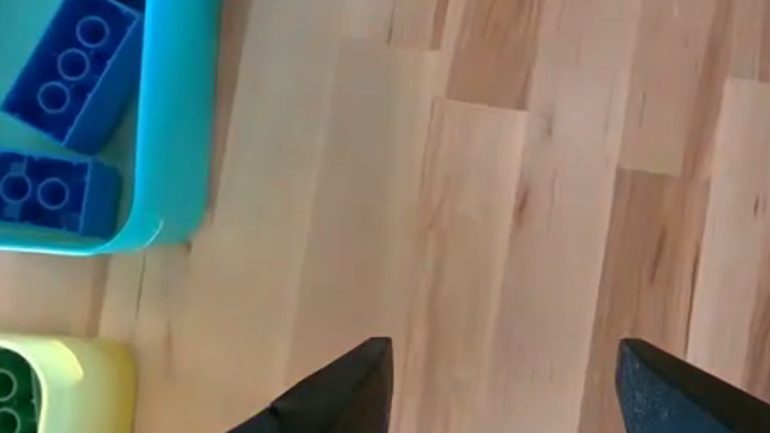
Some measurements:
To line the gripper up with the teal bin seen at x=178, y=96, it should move 0.120 m left and 0.046 m up.
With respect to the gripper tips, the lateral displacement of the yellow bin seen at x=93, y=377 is 0.153 m left.
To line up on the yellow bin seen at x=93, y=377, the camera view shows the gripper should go down.
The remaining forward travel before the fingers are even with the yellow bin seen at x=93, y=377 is 0.087 m.
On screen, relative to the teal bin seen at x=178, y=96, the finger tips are lower.
